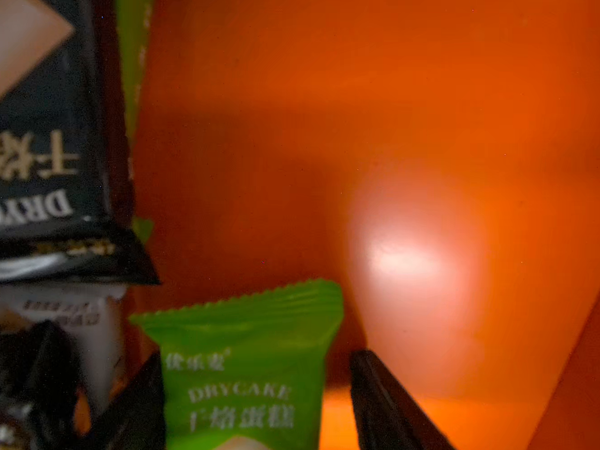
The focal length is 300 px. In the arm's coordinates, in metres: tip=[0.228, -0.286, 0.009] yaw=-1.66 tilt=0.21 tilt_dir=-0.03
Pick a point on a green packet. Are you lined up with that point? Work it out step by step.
Green packet: pixel (242, 395)
Where the gripper would land: (264, 363)
Offset right in the image: about -0.006 m
Offset up in the image: about 0.002 m
Image right, in the arm's axes = (cos(yaw), sin(yaw)) = (cos(-1.66), sin(-1.66)) = (-0.089, -0.996)
Image up, in the arm's axes = (-sin(yaw), cos(yaw)) = (0.996, -0.089)
Move = offset right * image right + offset up * image up = -0.006 * (-0.089, -0.996) + 0.002 * (0.996, -0.089) = (0.003, 0.006) m
Goal = tip + move = (0.228, -0.286) + (0.003, 0.006) = (0.231, -0.280) m
Distance to move = sqrt(0.003^2 + 0.006^2) = 0.007 m
Lined up (within 0.02 m)? 0.007 < 0.02, so yes
